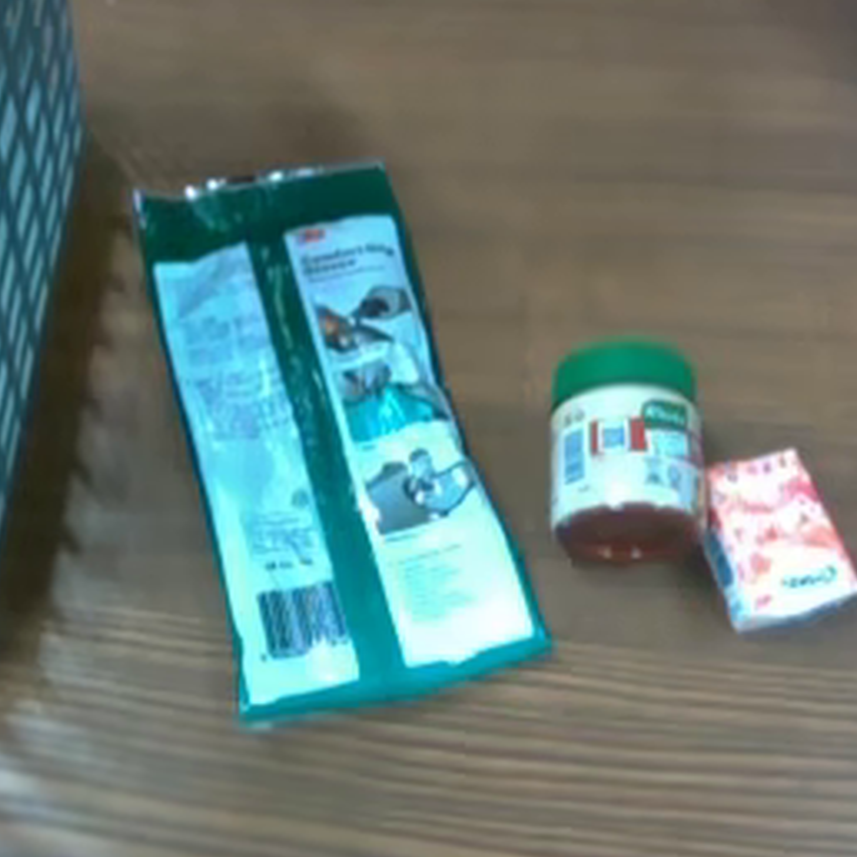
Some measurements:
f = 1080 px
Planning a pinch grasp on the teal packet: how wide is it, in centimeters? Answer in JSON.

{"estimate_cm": 12.4}

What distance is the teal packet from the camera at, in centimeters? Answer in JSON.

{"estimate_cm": 48.6}

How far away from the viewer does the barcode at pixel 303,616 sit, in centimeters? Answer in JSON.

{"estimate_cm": 47.3}

